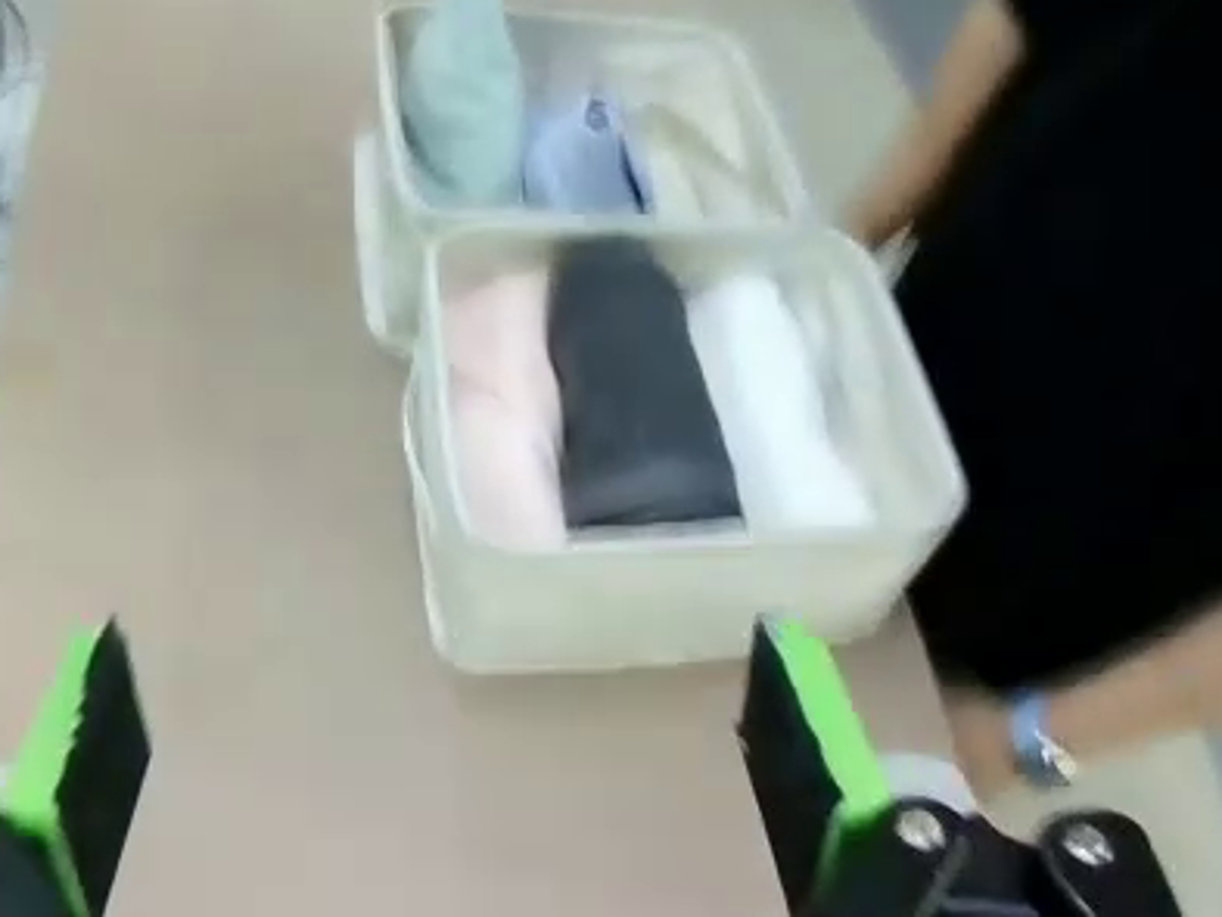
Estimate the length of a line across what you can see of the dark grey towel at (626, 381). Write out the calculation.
True size ≈ 7.8 cm
Edges: (562, 388), (701, 375)
Size in the image = √((701 - 562)² + (388 - 375)²) = 140 px
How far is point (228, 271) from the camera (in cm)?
80.1
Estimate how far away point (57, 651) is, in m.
0.607
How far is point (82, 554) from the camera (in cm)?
64.9
